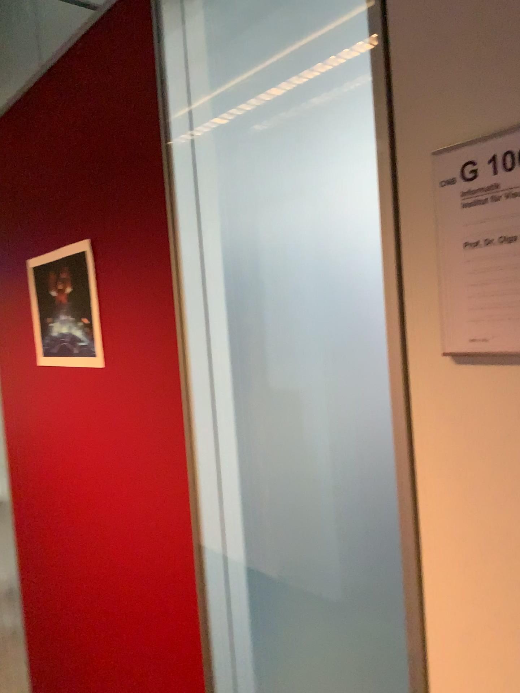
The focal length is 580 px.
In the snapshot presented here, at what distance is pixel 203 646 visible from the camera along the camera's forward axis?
104 cm

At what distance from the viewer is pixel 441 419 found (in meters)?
0.62

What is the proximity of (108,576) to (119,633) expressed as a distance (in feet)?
0.40

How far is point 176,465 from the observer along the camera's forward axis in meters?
1.05

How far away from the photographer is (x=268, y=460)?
3.44ft

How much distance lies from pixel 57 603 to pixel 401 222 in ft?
4.65

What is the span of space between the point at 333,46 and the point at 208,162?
298 millimetres

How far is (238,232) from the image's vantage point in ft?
3.41

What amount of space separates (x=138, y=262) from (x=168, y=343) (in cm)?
18

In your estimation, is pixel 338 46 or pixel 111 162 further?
pixel 111 162

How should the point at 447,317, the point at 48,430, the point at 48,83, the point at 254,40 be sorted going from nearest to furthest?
the point at 447,317 < the point at 254,40 < the point at 48,83 < the point at 48,430

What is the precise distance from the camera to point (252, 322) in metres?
1.05

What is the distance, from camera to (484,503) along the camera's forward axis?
0.59 meters

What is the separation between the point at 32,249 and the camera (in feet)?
4.72

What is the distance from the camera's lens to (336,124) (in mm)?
758

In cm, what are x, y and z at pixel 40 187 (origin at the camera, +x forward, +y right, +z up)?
(145, -55, 38)

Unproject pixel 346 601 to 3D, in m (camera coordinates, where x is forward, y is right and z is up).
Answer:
(0.89, 0.14, -0.41)

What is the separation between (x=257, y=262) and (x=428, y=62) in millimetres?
489

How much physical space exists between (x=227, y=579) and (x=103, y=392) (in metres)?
0.47

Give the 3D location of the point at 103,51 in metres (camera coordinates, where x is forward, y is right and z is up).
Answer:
(1.12, -0.30, 0.56)

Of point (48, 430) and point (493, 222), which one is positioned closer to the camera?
point (493, 222)

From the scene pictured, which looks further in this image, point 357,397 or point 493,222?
point 357,397

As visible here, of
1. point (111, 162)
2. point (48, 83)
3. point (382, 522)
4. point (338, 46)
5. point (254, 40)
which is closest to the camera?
point (382, 522)
